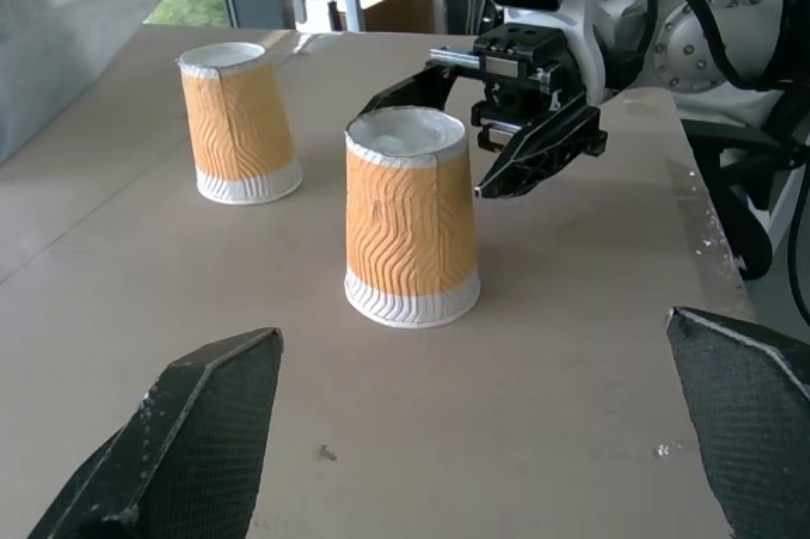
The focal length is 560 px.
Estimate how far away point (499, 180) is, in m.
0.261
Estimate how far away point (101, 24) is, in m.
0.536
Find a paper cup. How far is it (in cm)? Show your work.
Location: (244, 155)
Endpoints: (228, 43), (253, 203)
Apparent size = sqrt((253 - 228)**2 + (203 - 43)**2) = 162 px
Real size ~ 10.2 cm
Distance from the camera = focal length * real size / apparent size = 560 * 10.2 / 162 = 35.3 cm
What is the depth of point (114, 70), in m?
0.598
